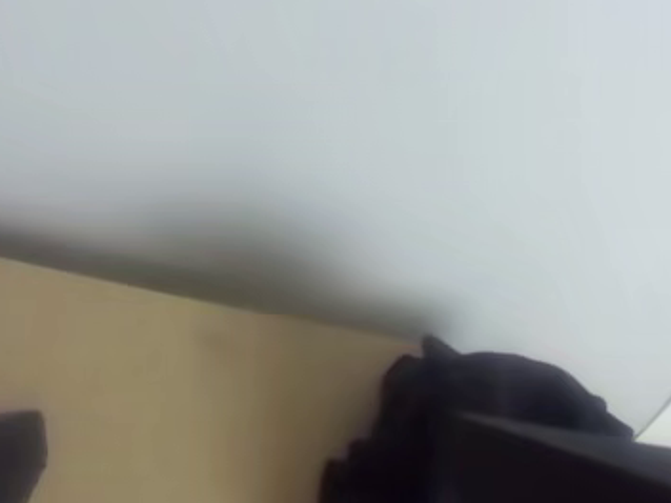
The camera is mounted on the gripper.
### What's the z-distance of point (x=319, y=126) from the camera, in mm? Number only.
543

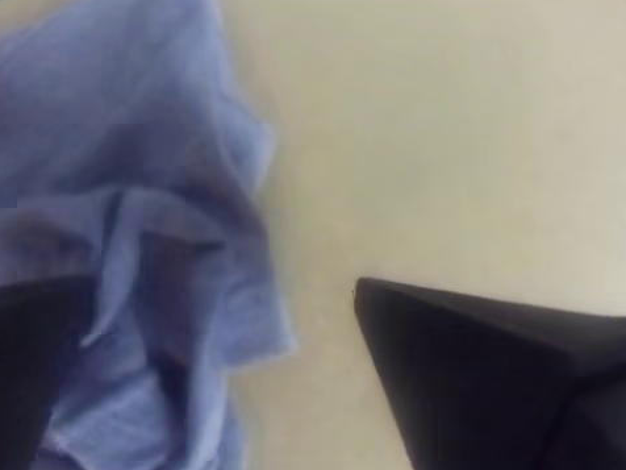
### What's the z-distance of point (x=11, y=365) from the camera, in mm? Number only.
67

